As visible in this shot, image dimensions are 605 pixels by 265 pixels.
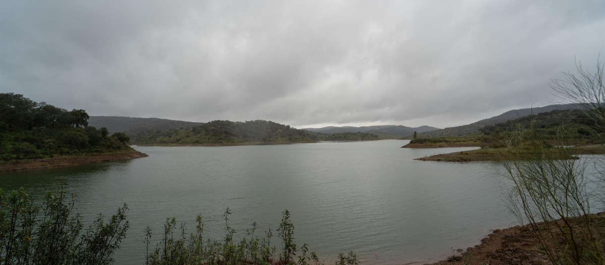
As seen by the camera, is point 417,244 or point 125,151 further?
point 125,151

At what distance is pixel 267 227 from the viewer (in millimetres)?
12523

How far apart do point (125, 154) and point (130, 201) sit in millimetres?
48899

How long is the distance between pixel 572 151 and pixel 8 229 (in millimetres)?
10790

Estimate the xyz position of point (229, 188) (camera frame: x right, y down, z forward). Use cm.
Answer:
(-676, 519, 2200)

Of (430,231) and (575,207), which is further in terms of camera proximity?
(430,231)

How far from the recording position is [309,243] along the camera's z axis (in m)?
10.7

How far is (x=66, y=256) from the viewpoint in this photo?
5.14 meters

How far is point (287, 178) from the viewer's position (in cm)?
2702

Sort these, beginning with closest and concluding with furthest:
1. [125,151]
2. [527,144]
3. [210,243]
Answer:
[527,144] < [210,243] < [125,151]

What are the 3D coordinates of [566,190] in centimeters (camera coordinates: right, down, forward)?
(497, 109, 447)

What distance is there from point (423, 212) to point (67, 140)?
197ft

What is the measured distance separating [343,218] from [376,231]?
235 cm

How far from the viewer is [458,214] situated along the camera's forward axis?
14.3 meters

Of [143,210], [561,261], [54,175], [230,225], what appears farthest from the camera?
[54,175]

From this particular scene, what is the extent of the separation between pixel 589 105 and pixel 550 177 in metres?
1.67

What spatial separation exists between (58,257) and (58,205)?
108cm

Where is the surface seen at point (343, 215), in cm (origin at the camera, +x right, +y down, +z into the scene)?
(250, 504, 1445)

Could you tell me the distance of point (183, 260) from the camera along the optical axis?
6234mm

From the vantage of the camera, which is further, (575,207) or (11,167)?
(11,167)

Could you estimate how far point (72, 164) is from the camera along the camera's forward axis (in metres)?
41.2

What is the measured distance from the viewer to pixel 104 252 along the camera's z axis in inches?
227

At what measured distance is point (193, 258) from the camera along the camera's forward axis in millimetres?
7301
